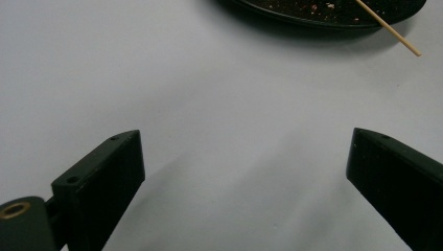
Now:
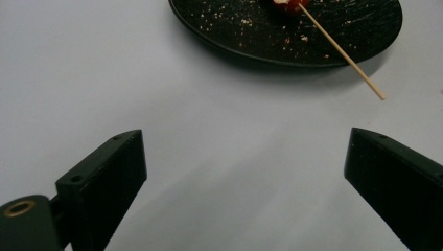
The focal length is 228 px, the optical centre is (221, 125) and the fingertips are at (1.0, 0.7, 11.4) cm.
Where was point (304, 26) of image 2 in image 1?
out of view
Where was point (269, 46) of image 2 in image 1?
[296, 10]
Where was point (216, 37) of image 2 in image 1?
out of view
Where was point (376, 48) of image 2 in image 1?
[405, 13]
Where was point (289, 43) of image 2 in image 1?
[317, 9]
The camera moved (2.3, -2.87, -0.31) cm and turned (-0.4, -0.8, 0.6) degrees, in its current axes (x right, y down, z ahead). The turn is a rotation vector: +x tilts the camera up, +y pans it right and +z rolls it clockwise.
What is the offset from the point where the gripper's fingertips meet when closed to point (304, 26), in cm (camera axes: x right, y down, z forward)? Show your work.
Same point in image 1: out of view, so can't triangulate
Depth by eye ≈ 19.9 cm
Right of the camera ≈ 7.3 cm
Down from the camera ≈ -8.8 cm
Offset = (right, down, depth) - fingertips = (7.3, -8.8, 19.9) - (1.0, 0.7, 11.4) = (6.3, -9.5, 8.5) cm
Between the fingers? no
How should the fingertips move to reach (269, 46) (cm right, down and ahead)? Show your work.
Same point in image 1: (296, 10)
Lens distortion: small
With the camera's turn undone = (296, 10) rotated by (0.4, 0.8, -0.6) degrees = (299, 7)
Shift in y = 7 - 46 = -39 px
Pixels from centre = 7 - 125 = -118 px
Depth = (focal length × move down - pixels from centre × move ahead) / shift = (228 × (-2.87) - (-118) × (-0.31)) / (-39) = (-654.36 - 36.58) / (-39) = -690.94 / (-39) = 17.7 cm
Right of the camera = (x - centre x) × depth / focal length = (269 - 221) × 17.7 / 228 = 3.7 cm
Down from the camera = (y - centre y) × depth / focal length = (46 - 125) × 17.7 / 228 = -6.1 cm
Offset = (right, down, depth) - fingertips = (3.7, -6.1, 17.7) - (1.0, 0.7, 11.4) = (2.7, -6.8, 6.3) cm
Between the fingers? no
